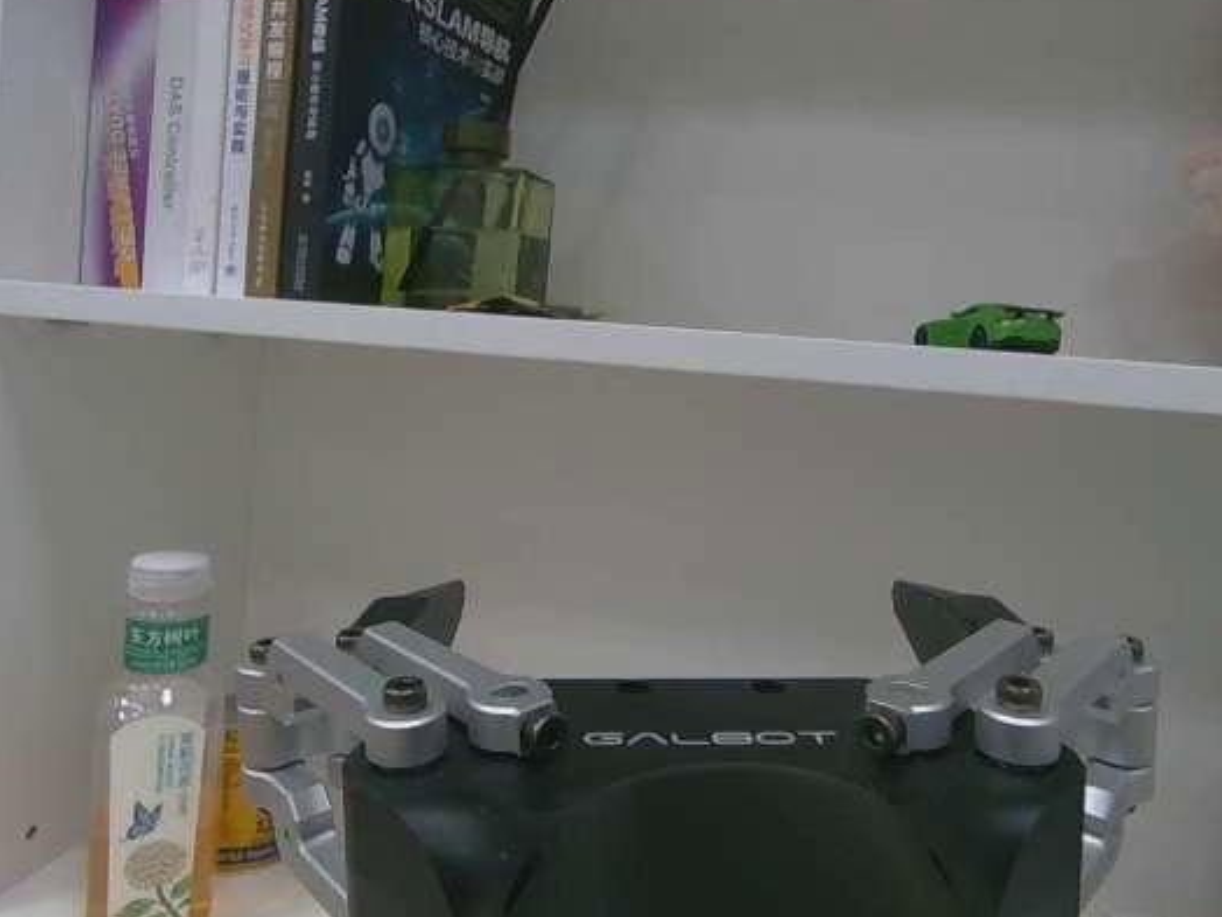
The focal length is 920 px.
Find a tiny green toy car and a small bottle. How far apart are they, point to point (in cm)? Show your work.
Tiny green toy car: at (980, 327), depth ≈ 41.0 cm
Small bottle: at (155, 824), depth ≈ 46.1 cm
Difference in the image plane ≈ 47.0 cm
Depth difference = 46.1 − 41.0 = 5.1 cm
Distance = √(difference in the image plane² + depth difference²) = √(47.0² + 5.1²) = 47.3 cm
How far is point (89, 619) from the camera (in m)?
0.551
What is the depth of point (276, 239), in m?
0.487
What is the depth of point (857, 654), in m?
0.601
